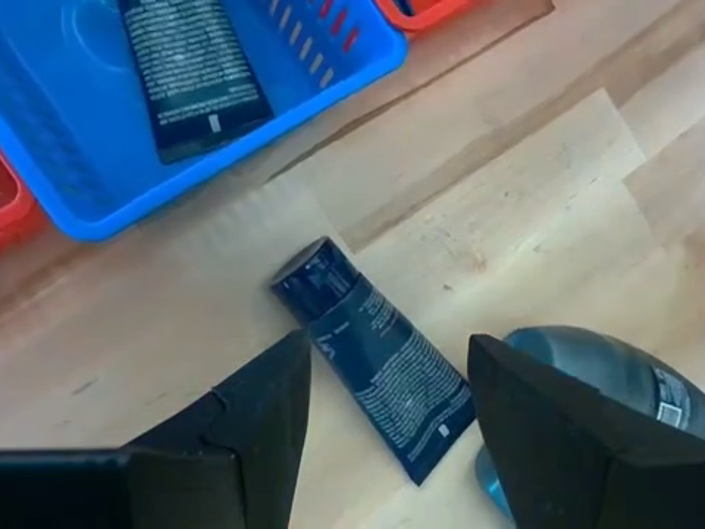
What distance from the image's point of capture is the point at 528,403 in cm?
7.8

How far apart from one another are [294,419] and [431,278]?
128 mm

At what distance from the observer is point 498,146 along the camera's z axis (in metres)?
0.218

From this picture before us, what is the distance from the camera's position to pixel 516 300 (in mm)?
213

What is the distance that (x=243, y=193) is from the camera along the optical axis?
18.7cm

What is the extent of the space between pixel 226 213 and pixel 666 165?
0.219 m

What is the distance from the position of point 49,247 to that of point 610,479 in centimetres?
18.1

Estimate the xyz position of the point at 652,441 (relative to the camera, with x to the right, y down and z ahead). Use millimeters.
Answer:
(38, 23, 60)

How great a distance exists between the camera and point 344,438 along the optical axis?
7.39 inches

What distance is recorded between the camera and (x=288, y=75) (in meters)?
0.192

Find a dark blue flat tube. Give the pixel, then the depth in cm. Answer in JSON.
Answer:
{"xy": [379, 360], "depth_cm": 17.3}

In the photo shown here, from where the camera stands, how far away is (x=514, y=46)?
0.742ft

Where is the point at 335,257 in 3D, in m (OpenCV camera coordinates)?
(-0.006, -0.002, 0.169)

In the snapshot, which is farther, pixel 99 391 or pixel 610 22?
pixel 610 22

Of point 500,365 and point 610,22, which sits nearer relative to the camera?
point 500,365

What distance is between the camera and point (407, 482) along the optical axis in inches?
7.57

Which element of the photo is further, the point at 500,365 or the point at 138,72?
the point at 138,72

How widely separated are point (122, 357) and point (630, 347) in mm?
197
